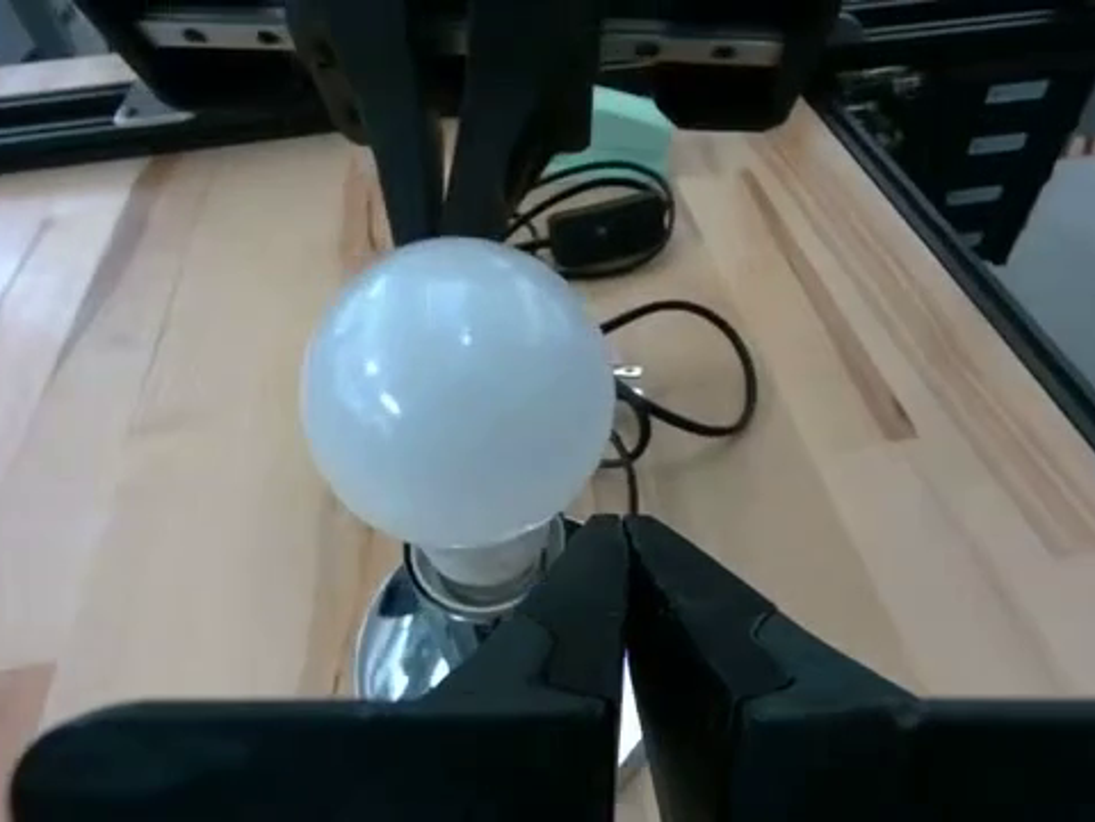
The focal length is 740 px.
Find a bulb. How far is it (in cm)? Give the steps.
Pixel: (455, 366)
Endpoints: (372, 268), (542, 525)
Size in pixels = √((542 - 372)² + (525 - 268)²) = 308 px
Physical size ≈ 5.1 cm
Distance from the camera = focal length · physical size / size in pixels = 740 · 5.1 / 308 = 12.3 cm
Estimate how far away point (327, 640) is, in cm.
24.6
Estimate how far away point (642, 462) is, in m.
0.291
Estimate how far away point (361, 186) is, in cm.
43.6
